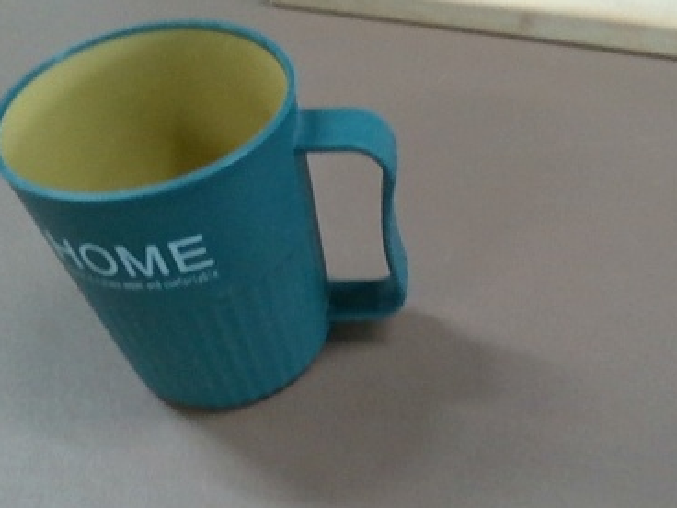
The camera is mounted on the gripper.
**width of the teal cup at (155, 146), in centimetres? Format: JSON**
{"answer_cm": 8.8}

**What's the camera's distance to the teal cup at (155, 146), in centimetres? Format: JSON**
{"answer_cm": 24.2}

